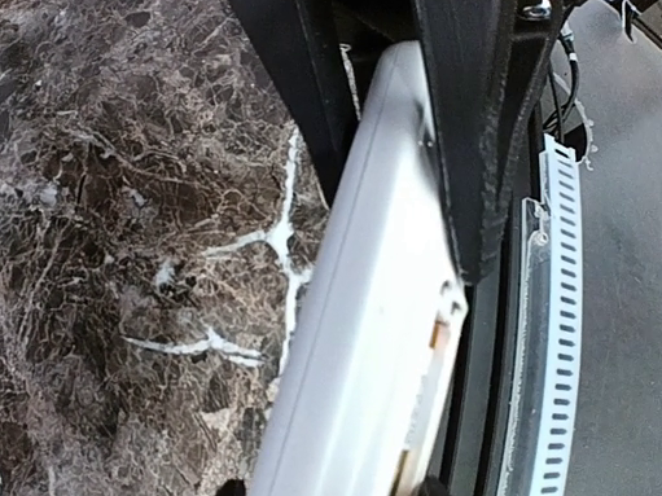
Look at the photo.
* **the spot at pixel 48,66 vs the spot at pixel 314,451 depth delta:** 0.16 m.
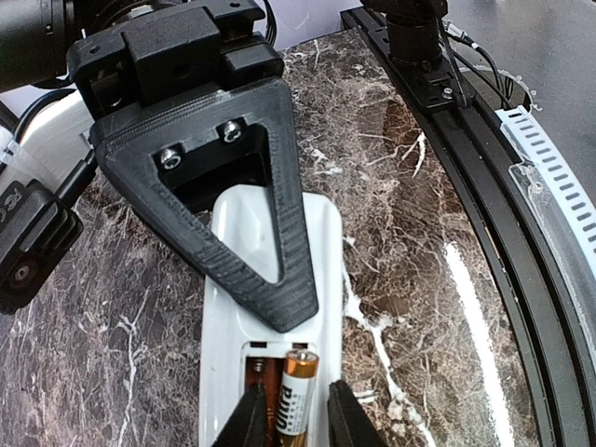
* **the spot at pixel 115,216 vs the spot at pixel 93,433 depth delta:** 0.14 m.
